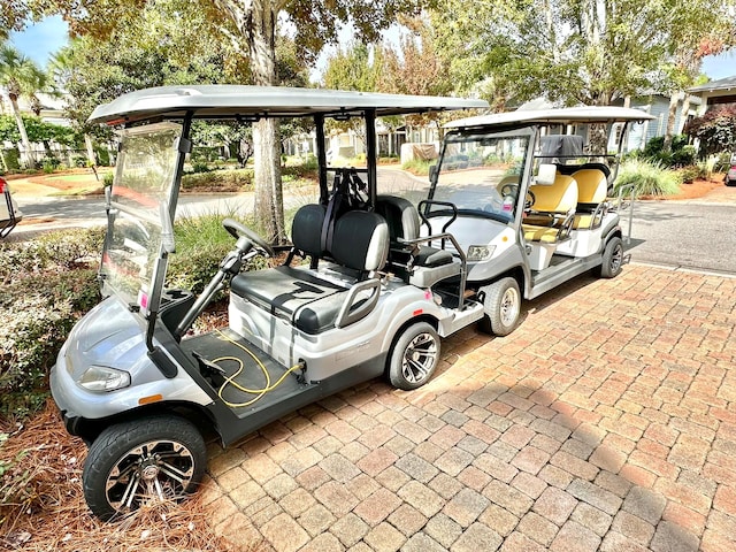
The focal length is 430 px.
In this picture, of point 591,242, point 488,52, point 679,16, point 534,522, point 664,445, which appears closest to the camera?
point 534,522

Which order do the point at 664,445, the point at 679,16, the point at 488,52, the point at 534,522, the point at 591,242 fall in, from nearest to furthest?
the point at 534,522 < the point at 664,445 < the point at 591,242 < the point at 679,16 < the point at 488,52

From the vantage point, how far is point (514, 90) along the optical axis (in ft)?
34.3

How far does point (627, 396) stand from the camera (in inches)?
118

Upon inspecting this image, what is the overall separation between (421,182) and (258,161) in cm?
1127

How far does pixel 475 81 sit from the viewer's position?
33.3 ft

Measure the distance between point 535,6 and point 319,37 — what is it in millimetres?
5136

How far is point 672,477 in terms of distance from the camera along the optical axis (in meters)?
2.27

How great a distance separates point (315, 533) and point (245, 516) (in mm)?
372

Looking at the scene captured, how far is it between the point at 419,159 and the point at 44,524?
74.4ft

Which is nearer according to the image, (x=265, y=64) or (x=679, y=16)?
(x=265, y=64)

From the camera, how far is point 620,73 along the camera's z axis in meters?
8.52

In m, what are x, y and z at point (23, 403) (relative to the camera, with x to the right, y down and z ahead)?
(-2.20, 0.81, 2.75)

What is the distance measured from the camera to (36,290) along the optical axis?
321 cm

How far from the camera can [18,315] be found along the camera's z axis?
284 centimetres

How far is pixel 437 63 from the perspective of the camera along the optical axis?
18.5m

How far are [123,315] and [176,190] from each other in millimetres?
774

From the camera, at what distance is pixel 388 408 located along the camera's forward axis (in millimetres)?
2930

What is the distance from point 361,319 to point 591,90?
30.7 ft

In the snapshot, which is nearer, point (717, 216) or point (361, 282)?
point (361, 282)

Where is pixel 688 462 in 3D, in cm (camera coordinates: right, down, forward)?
(177, 103, 237)

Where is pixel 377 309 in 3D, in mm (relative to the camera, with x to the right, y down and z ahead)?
(64, 222, 2812)

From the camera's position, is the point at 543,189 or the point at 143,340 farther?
the point at 543,189
